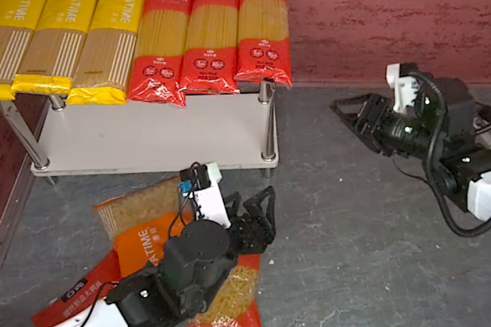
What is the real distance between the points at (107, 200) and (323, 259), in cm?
45.4
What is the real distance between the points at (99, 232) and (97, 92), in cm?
36.7
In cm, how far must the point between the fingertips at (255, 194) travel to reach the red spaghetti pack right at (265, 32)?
25.8
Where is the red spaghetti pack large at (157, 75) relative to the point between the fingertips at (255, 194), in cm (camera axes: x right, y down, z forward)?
-14.4, -18.0, -3.0
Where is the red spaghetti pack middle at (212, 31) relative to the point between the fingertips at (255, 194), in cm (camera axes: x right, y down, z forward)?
-6.9, -25.7, 2.5
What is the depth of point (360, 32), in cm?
113.7
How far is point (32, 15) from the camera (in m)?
0.828
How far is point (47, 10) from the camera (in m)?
0.842
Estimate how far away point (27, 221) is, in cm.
100.1
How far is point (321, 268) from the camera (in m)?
0.935
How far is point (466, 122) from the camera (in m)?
0.660
